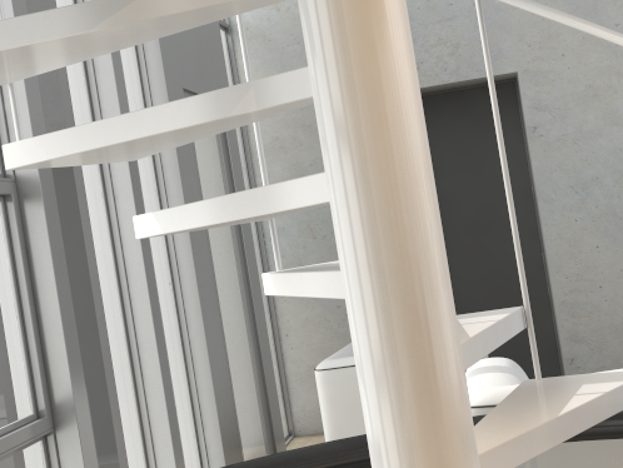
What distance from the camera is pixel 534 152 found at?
698cm

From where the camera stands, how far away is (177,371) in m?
5.16

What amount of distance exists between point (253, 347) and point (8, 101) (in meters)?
2.88

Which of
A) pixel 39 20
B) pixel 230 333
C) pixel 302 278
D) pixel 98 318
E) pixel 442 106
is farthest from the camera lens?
pixel 442 106

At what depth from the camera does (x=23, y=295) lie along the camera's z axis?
3.64 m

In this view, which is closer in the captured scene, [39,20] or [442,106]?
[39,20]

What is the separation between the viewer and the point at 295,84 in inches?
83.7

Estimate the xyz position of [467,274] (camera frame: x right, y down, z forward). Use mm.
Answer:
(1049, 274, 7421)

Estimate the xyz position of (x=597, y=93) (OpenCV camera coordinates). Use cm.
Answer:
(182, -89, 691)

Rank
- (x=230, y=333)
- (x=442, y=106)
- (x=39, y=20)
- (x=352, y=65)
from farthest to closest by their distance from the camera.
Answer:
(x=442, y=106) → (x=230, y=333) → (x=39, y=20) → (x=352, y=65)

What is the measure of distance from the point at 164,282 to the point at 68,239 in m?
1.09

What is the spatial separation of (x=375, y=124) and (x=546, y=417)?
2.84 ft

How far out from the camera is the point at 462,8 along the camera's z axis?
277 inches

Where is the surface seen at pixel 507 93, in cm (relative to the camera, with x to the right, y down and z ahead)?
(131, -94, 734)

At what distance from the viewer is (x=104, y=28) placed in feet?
7.17

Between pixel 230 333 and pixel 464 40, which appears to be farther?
pixel 464 40

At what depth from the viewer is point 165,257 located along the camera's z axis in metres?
5.26

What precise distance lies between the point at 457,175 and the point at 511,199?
449 centimetres

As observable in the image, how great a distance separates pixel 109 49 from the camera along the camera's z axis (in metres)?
2.40

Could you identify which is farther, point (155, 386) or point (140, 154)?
point (155, 386)

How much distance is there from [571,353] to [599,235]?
2.53ft

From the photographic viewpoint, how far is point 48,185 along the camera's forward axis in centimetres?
372

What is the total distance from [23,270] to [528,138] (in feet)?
13.5
